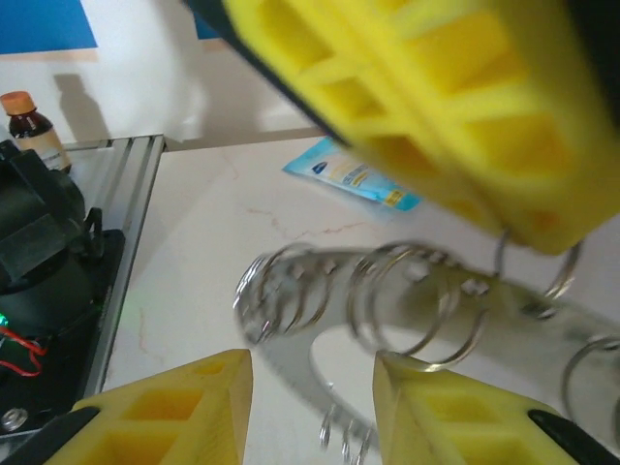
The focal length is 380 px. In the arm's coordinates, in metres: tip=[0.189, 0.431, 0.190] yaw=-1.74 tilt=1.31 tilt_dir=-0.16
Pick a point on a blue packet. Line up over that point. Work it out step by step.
Blue packet: at (353, 174)
Where the gripper would land: (313, 368)
Offset right in the picture ≈ 0.045 m
Offset up in the picture ≈ 0.328 m
Picture right, in the arm's axes = (cos(yaw), sin(yaw)) = (cos(-1.74), sin(-1.74)) = (-0.168, -0.986)
Picture up, in the arm's axes = (-sin(yaw), cos(yaw)) = (0.986, -0.168)
Move = offset right × picture right + offset up × picture up = 0.045 × (-0.168, -0.986) + 0.328 × (0.986, -0.168) = (0.316, -0.099) m
Target = tip + move = (0.189, 0.431) + (0.316, -0.099) = (0.505, 0.332) m
Length of the move = √(0.316² + (-0.099)²) = 0.331 m
Lined up before moving (within 0.02 m)? 0.331 ≥ 0.02, so no
